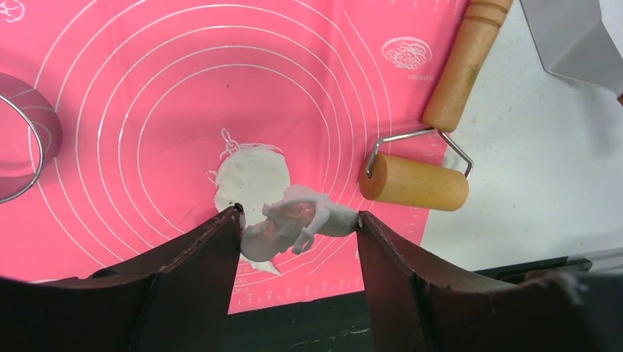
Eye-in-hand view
- If the camera image is displayed rotated a half-turn, which side, left or right, would the thin white dumpling wrapper @ (252,181) be on relative to the roller @ (403,181)?
- right
- If the thin white dumpling wrapper @ (252,181) tows the roller @ (403,181) behind it, which way is the pair heading in the image, right or left?
- left
